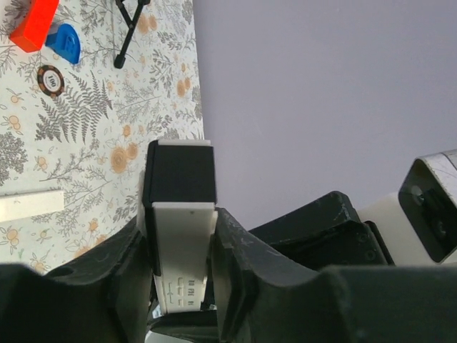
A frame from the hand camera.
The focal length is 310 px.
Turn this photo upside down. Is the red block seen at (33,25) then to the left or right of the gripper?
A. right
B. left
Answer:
A.
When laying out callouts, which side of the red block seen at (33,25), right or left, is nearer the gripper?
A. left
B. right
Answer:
B.
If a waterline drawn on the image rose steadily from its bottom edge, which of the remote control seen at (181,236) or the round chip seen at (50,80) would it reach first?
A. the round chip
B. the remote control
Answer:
B.
